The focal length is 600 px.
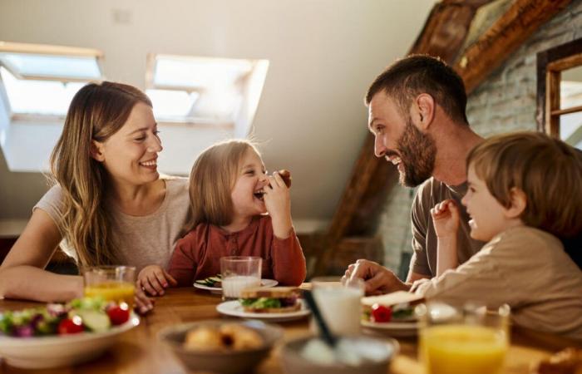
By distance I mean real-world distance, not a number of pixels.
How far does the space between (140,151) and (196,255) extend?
452 mm

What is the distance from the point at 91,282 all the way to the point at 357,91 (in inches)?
141

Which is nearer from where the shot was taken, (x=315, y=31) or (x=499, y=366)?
(x=499, y=366)

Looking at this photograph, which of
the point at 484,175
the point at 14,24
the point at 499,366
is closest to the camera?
the point at 499,366

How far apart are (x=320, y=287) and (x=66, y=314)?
50cm

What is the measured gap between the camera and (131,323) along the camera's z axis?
3.90 feet

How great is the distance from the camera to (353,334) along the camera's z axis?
1097 mm

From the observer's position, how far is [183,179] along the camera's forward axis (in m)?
2.63

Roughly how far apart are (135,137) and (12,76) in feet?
9.08

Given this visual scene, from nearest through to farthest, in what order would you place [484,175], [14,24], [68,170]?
[484,175] < [68,170] < [14,24]

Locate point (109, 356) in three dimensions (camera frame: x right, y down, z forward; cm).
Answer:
(-35, 32, 114)

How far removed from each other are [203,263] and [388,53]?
2.78 meters

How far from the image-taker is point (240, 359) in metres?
0.94

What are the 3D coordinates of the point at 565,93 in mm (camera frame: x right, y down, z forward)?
(1711, -583, 3719)

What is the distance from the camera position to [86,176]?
2.21m

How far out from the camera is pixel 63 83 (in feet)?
15.3

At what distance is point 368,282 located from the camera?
184cm

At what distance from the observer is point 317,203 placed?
564 cm

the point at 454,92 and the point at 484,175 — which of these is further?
the point at 454,92

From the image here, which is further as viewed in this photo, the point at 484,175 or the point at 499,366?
the point at 484,175

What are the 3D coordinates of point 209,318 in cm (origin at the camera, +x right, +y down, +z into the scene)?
(-20, 33, 149)

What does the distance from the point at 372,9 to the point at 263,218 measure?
2290 millimetres

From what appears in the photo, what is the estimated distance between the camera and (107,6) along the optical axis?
365 centimetres
